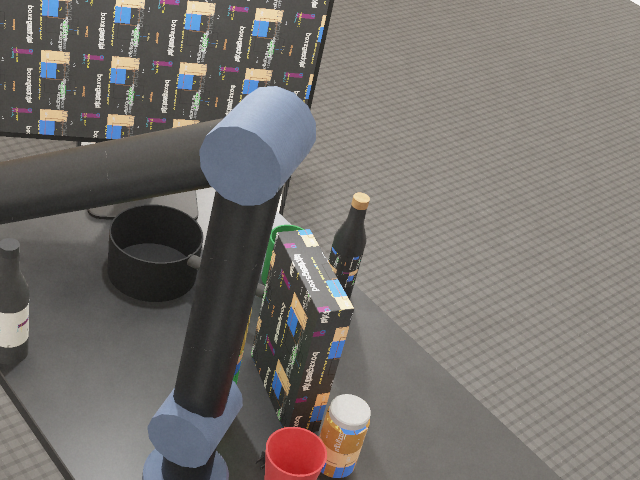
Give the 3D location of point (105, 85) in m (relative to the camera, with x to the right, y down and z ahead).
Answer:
(-0.401, -0.289, 1.840)

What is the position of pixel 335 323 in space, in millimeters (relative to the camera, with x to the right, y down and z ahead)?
(23, 124, 1458)

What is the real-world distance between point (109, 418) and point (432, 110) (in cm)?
308.2

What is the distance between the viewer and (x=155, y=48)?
1809 millimetres

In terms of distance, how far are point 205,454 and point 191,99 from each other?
0.790 m

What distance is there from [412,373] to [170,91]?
69.8 centimetres

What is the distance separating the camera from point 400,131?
4.200 m

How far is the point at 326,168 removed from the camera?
3869 mm

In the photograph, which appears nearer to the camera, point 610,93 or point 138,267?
point 138,267

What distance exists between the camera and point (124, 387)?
1.614m

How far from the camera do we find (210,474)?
4.755 feet

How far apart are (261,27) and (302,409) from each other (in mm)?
713

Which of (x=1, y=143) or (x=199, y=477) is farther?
(x=1, y=143)

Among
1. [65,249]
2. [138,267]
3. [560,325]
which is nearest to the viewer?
[138,267]

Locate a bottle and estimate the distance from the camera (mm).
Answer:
(350, 244), 1793 mm

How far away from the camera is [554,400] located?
3.097m

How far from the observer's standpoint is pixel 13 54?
1.770m

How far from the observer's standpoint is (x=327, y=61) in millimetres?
4566

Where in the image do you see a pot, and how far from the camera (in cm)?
[155,244], 190.4 cm
